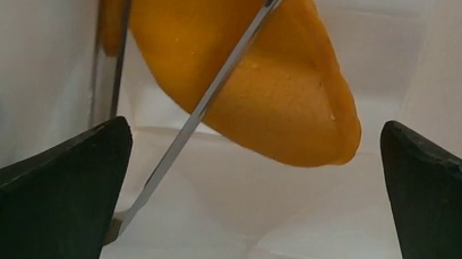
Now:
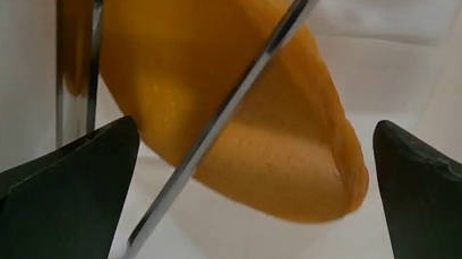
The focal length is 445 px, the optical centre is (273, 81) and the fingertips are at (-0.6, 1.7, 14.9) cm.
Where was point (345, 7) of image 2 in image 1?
out of view
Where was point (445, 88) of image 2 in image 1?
[430, 62]
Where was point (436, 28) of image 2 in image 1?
[421, 9]
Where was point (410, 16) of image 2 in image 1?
out of view
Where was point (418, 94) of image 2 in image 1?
[407, 67]
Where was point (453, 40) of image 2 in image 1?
[435, 20]
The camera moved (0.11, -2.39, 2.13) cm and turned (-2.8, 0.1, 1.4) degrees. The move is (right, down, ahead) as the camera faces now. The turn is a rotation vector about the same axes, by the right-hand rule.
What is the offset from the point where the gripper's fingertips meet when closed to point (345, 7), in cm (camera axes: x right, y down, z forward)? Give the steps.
Same point in image 1: out of view, so can't triangulate
Depth ≈ 16.5 cm
Right of the camera = (x − centre x) × depth / focal length = (345 − 273) × 16.5 / 445 = 2.7 cm
Down from the camera = (y − centre y) × depth / focal length = (7 − 81) × 16.5 / 445 = -2.7 cm
Offset = (right, down, depth) − fingertips = (2.7, -2.7, 16.5) − (-0.6, 1.7, 14.9) = (3.3, -4.4, 1.6) cm
Would the fingertips close on that exact spot? no
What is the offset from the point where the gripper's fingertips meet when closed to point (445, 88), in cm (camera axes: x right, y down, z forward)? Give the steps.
Same point in image 1: (430, 62)
Lens distortion: small
Corrected for the turn = (430, 62) rotated by (2.8, -0.1, -1.4) degrees = (429, 36)
Parallax in y = 36 − 88 = -52 px
Pixels from centre = 36 − 81 = -45 px
Depth = (focal length × move down − pixels from centre × move ahead) / parallax = (445 × (-2.39) − (-45) × 2.13) / (-52) = (-1063.55 − (-95.85)) / (-52) = -967.7 / (-52) = 18.6 cm
Right of the camera = (x − centre x) × depth / focal length = (445 − 273) × 18.6 / 445 = 7.2 cm
Down from the camera = (y − centre y) × depth / focal length = (88 − 81) × 18.6 / 445 = 0.3 cm
Offset = (right, down, depth) − fingertips = (7.2, 0.3, 18.6) − (-0.6, 1.7, 14.9) = (7.8, -1.4, 3.7) cm
Would the fingertips close on that exact spot? no
